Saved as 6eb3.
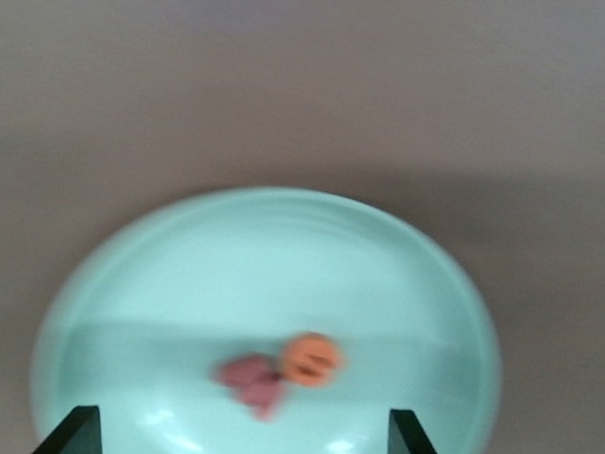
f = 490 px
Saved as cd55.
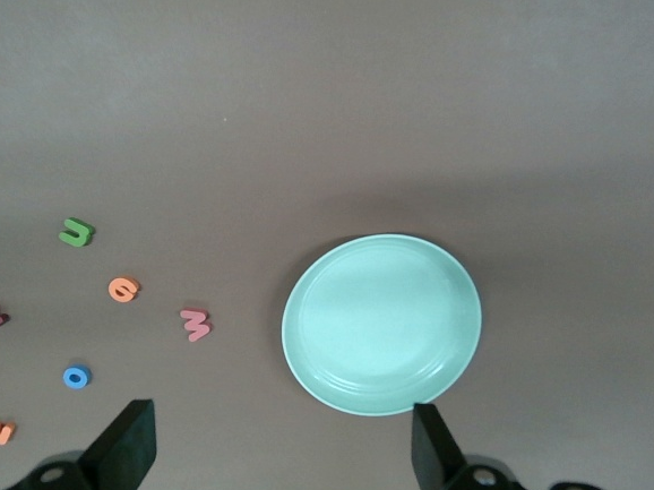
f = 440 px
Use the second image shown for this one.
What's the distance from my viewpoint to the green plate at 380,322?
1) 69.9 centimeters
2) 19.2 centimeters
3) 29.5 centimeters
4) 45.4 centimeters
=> 4
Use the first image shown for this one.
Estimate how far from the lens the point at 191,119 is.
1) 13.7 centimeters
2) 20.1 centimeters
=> 2
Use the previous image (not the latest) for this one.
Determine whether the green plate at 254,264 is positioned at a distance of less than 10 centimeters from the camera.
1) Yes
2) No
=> 2
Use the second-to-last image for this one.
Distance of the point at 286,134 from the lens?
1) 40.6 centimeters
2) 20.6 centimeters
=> 2
